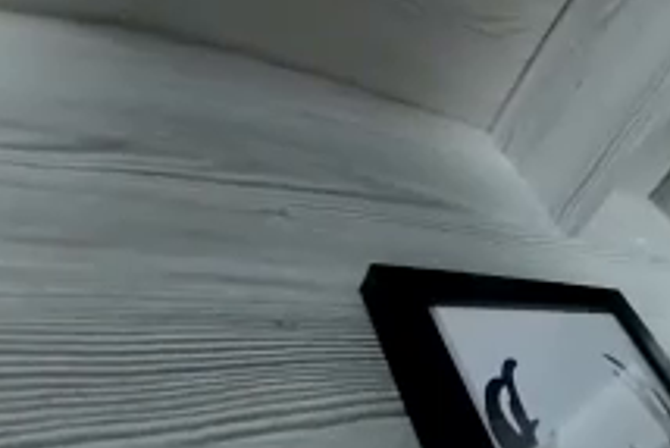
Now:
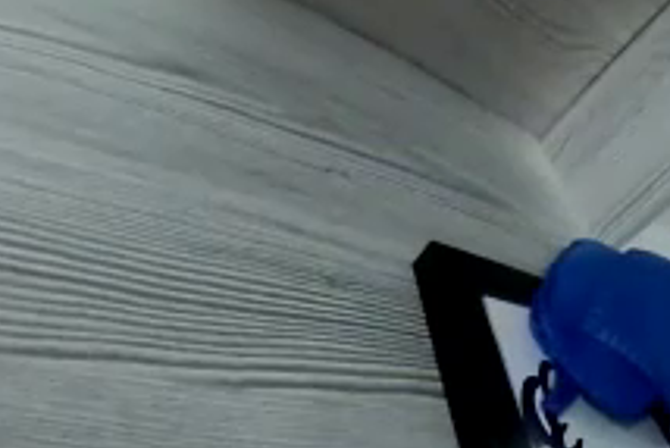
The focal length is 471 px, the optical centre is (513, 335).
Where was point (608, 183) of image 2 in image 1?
[561, 162]
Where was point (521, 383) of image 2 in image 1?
[482, 388]
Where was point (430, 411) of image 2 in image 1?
[395, 432]
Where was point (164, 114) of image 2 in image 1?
[99, 194]
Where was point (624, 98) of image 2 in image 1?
[562, 75]
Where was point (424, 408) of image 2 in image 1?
[388, 430]
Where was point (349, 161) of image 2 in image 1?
[287, 198]
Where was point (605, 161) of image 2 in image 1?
[555, 141]
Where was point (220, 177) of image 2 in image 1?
[161, 244]
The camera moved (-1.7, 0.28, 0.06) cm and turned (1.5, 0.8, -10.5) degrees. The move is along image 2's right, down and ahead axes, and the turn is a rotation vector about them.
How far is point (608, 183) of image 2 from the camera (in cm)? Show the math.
Same point in image 1: (561, 162)
Lens distortion: small
Corrected for the turn = (561, 162) rotated by (-1.5, -0.8, 10.5) degrees = (583, 187)
Disparity in x = 583 - 608 = -25 px
Pixels from centre = 583 - 513 = 70 px
Depth = (focal length * move right - pixels from centre * move ahead) / disparity = (471 * (-1.7) - 70 * 0.06) / (-25) = (-800.7 - 4.2) / (-25) = -804.9 / (-25) = 32.2 cm
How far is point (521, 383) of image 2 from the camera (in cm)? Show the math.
Same point in image 1: (482, 388)
Lens distortion: small
Corrected for the turn = (482, 388) rotated by (-1.5, -0.8, 10.5) degrees = (465, 393)
Disparity in x = 465 - 521 = -56 px
Pixels from centre = 465 - 513 = -48 px
Depth = (focal length * move right - pixels from centre * move ahead) / disparity = (471 * (-1.7) - (-48) * 0.06) / (-56) = (-800.7 - (-2.88)) / (-56) = -797.82 / (-56) = 14.2 cm
